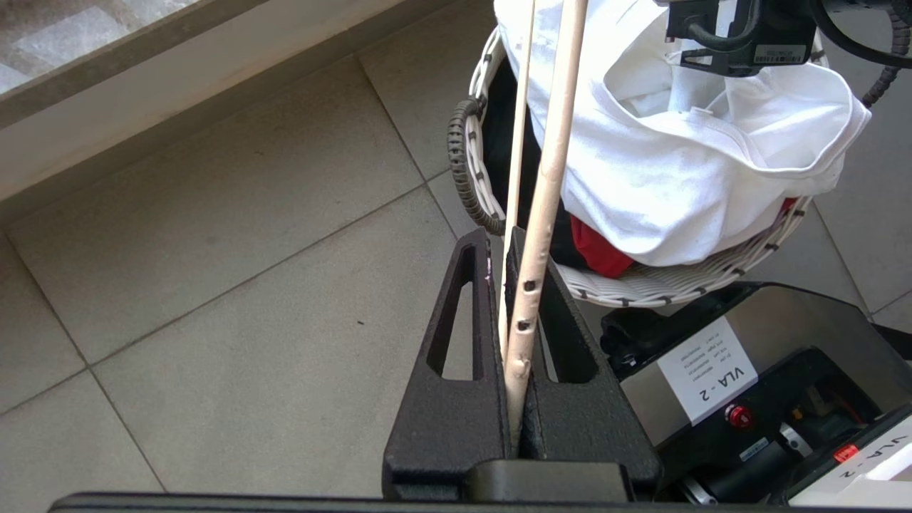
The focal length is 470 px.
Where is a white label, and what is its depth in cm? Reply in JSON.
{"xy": [707, 368], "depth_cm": 57.4}
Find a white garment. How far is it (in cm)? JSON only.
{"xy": [701, 144], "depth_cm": 38.4}
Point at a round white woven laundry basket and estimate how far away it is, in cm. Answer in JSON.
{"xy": [650, 287], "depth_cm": 49.9}
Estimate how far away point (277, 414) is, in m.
0.775
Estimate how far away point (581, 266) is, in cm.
52.4
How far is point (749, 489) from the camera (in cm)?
59.3
